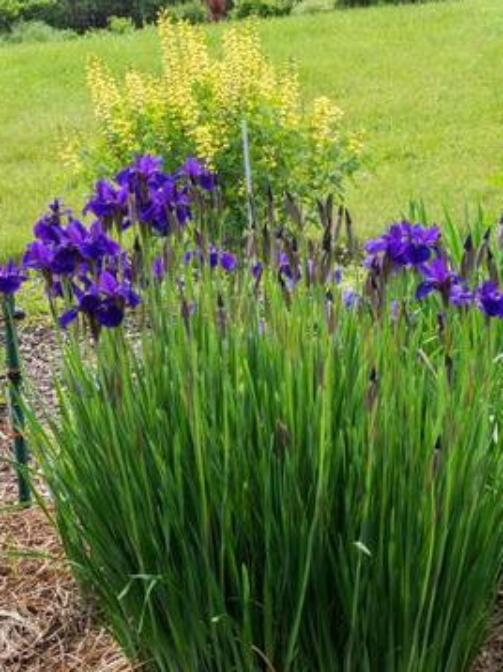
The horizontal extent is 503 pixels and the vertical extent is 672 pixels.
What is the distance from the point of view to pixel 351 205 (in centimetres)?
768

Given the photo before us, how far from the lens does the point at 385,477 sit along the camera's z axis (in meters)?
1.70

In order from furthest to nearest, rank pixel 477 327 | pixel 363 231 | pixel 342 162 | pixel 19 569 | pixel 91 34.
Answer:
pixel 91 34 > pixel 363 231 > pixel 342 162 > pixel 19 569 > pixel 477 327

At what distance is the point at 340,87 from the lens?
38.7 ft

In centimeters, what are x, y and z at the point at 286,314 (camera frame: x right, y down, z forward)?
(6, -4, 186)

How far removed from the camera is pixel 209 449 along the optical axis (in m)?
1.75

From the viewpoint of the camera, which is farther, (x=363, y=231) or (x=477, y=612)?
(x=363, y=231)

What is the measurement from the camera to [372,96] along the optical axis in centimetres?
1131

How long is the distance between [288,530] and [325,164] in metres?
4.18

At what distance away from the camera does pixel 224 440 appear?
171 cm

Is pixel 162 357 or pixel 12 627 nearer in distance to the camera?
pixel 162 357

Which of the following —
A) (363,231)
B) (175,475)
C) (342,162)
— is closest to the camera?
(175,475)

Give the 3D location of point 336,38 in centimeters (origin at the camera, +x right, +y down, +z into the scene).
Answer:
(114, -395, 1430)

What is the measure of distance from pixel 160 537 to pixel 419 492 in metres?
0.44

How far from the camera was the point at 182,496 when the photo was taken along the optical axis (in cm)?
177

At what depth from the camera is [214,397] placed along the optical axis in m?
1.80

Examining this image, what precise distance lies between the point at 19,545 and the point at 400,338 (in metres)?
1.41

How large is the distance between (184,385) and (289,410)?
175 mm

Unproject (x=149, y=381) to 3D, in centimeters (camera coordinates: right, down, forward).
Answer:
(-18, 8, 185)

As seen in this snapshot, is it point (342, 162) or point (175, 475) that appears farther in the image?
point (342, 162)

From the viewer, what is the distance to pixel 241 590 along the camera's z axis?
1.78 m

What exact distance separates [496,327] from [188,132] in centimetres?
337

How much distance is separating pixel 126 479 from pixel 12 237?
577 cm
